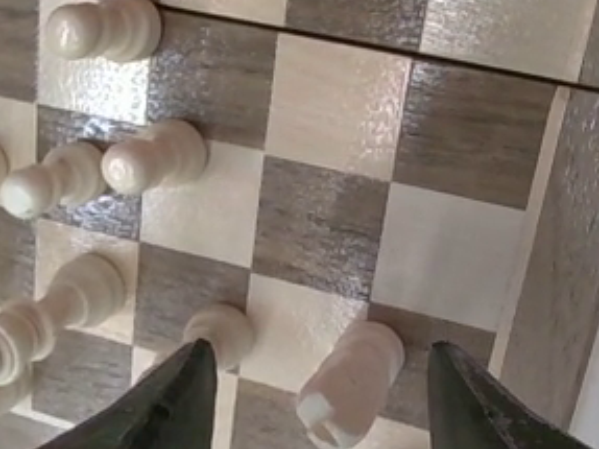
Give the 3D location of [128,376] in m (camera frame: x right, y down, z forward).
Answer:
(-0.047, 0.042, 0.225)

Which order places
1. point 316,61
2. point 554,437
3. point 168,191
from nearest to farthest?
point 554,437 < point 316,61 < point 168,191

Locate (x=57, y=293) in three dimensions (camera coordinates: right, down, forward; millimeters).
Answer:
(-58, 17, 200)

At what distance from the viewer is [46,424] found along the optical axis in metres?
0.239

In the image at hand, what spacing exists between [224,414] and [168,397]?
11.0 centimetres

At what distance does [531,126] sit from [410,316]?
0.172 feet

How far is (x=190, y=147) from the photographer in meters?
0.192

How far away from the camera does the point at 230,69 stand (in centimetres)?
19.0

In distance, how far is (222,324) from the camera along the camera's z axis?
203 mm

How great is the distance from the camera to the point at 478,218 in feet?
0.594

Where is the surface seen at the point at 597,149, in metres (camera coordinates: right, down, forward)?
(0.063, -0.016, 0.169)

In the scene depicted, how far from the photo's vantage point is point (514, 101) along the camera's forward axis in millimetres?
172

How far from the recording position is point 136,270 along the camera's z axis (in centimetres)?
21.4

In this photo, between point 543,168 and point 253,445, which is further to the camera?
point 253,445

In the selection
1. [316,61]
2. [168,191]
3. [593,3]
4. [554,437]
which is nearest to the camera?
[554,437]

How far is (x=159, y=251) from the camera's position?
0.210m

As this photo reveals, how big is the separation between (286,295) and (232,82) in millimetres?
53

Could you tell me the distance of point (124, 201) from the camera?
0.209 metres

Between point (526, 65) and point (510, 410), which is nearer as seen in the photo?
point (510, 410)

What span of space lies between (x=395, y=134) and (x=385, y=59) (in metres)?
0.017

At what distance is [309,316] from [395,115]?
0.177ft

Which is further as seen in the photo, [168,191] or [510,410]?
[168,191]

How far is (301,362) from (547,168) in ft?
0.254
